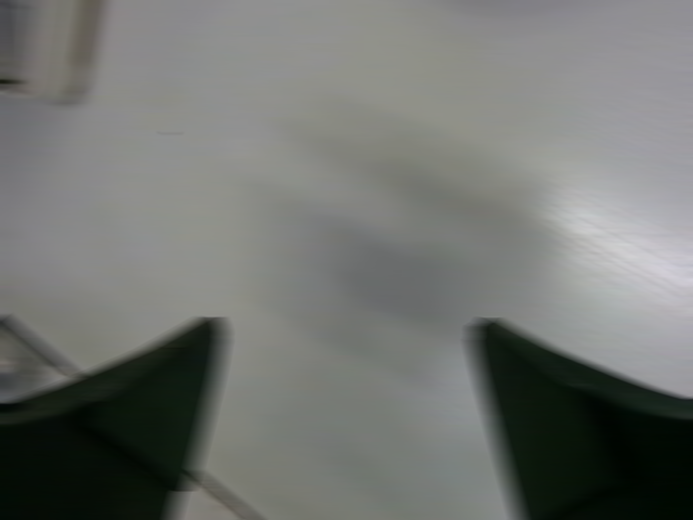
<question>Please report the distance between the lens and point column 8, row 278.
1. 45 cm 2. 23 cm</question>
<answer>1. 45 cm</answer>
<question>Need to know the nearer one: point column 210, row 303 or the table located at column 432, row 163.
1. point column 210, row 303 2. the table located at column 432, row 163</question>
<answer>2. the table located at column 432, row 163</answer>
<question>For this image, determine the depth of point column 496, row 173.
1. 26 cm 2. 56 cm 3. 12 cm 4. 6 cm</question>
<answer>1. 26 cm</answer>
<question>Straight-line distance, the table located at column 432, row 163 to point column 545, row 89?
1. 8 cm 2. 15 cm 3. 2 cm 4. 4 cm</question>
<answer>1. 8 cm</answer>
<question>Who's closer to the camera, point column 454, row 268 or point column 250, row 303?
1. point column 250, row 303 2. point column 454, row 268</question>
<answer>2. point column 454, row 268</answer>
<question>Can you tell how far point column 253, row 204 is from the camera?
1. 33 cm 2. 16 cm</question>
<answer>1. 33 cm</answer>
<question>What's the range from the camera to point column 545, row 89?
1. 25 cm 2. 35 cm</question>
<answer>1. 25 cm</answer>
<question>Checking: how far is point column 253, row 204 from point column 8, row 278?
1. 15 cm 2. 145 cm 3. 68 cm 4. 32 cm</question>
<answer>4. 32 cm</answer>
